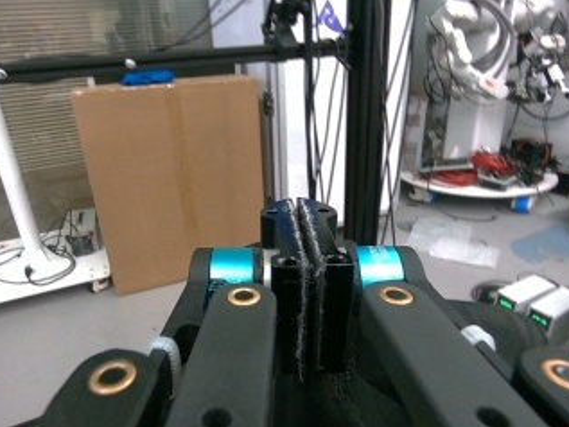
Distance of the spot at pixel (x=437, y=20) from the lens, in feet?
I'd estimate 7.4 feet.
From where this photo was taken, how far away is the spot at pixel (x=526, y=164), in feet?
It's 8.5 feet away.
How far back is the spot at pixel (x=404, y=165) relative to the spot at pixel (x=92, y=151), as seen by the camera, in feet?
Approximately 4.2 feet.
From the spot at pixel (x=532, y=191), how far is the spot at pixel (x=92, y=151), in feet?
Close to 7.8 feet.
Tell me how far it is between the spot at pixel (x=437, y=20) and the spot at pixel (x=241, y=160). Measure in feet.
I get 4.8 feet.
